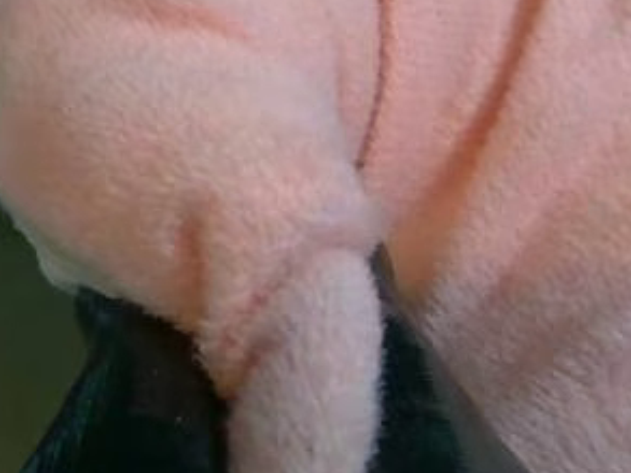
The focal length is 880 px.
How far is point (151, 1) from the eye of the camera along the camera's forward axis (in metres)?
0.081

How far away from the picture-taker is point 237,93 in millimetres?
75

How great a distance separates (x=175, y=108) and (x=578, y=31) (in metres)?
0.065

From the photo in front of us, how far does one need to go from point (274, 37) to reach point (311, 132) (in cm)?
1.8

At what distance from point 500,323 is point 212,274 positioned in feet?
0.146

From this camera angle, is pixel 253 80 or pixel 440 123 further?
pixel 440 123

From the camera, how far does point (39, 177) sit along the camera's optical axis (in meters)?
0.075

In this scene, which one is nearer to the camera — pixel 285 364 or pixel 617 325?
pixel 285 364

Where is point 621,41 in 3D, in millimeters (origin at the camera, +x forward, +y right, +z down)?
(115, 38, -24)

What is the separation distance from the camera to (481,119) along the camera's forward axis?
112 millimetres

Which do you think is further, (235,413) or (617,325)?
(617,325)

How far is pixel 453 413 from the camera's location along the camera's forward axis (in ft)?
0.210

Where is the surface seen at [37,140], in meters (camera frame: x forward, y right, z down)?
(0.075, -0.025, -0.009)

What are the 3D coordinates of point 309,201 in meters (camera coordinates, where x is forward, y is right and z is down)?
(0.068, -0.001, -0.003)

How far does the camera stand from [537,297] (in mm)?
100

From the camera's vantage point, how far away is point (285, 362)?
6.3 cm

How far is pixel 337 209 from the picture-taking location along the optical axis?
69mm

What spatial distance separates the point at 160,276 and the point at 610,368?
0.047 meters

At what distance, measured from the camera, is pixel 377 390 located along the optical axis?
0.064 metres
